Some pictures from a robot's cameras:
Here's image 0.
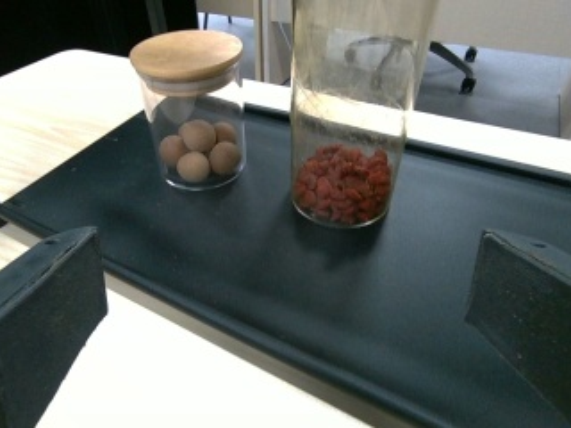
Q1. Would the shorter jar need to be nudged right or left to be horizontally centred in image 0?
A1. Right.

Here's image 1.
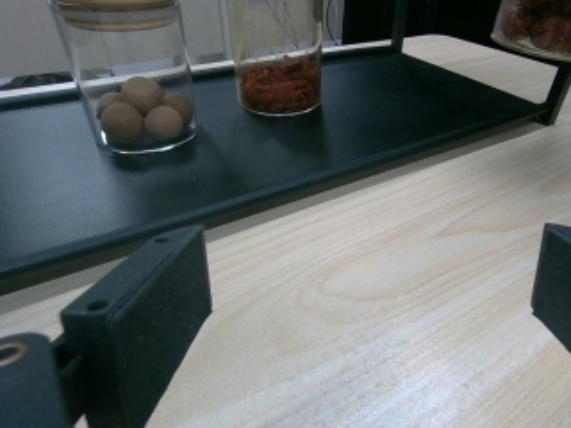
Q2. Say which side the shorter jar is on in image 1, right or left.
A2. Right.

